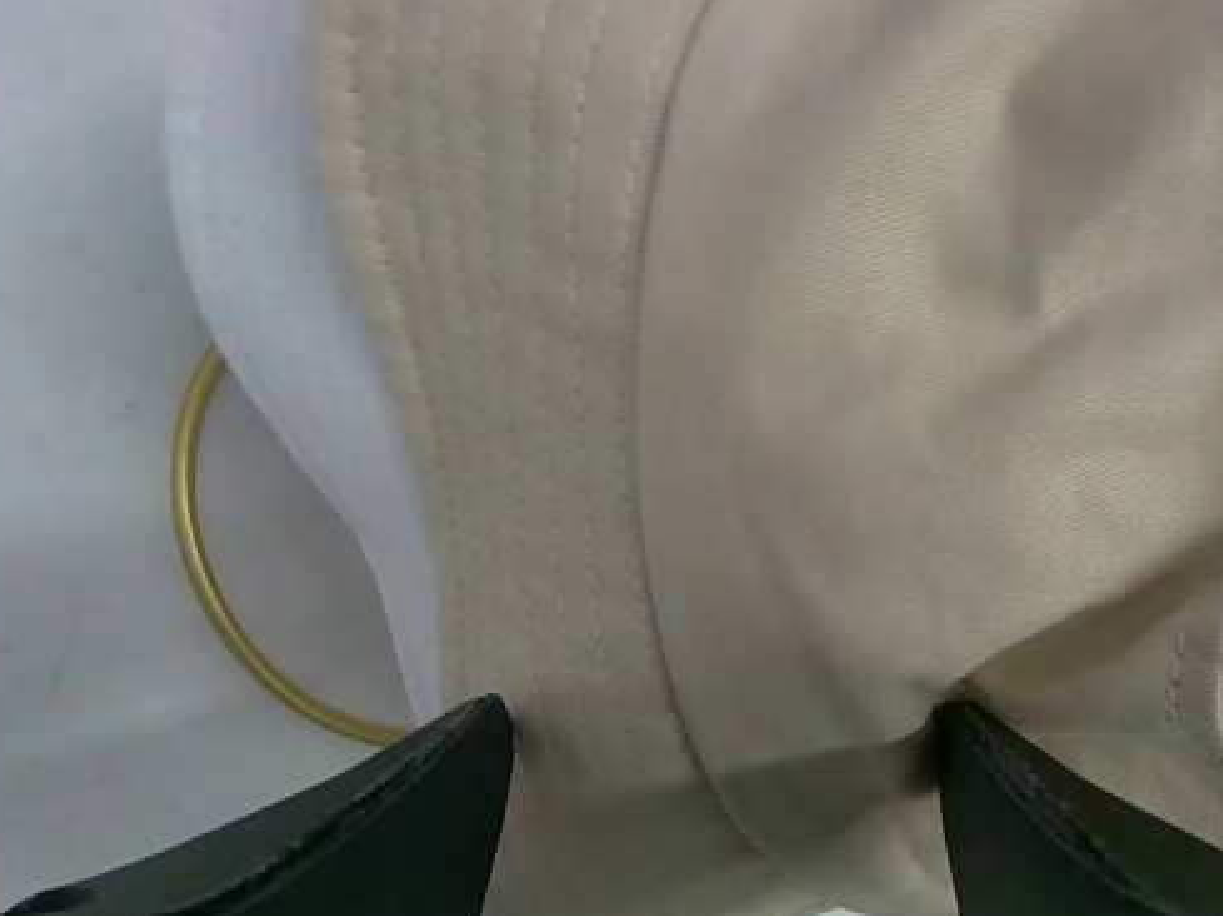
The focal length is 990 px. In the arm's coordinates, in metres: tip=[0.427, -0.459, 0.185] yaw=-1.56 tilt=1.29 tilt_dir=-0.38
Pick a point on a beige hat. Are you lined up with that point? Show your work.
Beige hat: at (1074, 361)
Spot straight below the gripper: (727, 717)
Offset right in the picture: about -0.002 m
Offset up in the picture: about 0.041 m
Picture right, in the arm's axes = (cos(yaw), sin(yaw)) = (cos(-1.56), sin(-1.56)) = (0.011, -1.000)
Picture up, in the arm's axes = (-sin(yaw), cos(yaw)) = (1.000, 0.011)
Move = offset right * picture right + offset up * picture up = -0.002 * (0.011, -1.000) + 0.041 * (1.000, 0.011) = (0.041, 0.002) m
Goal = tip + move = (0.427, -0.459) + (0.041, 0.002) = (0.468, -0.457) m
Distance to move = sqrt(0.041^2 + 0.002^2) = 0.041 m
Lined up (within 0.02 m)? 0.041 >= 0.02, so no
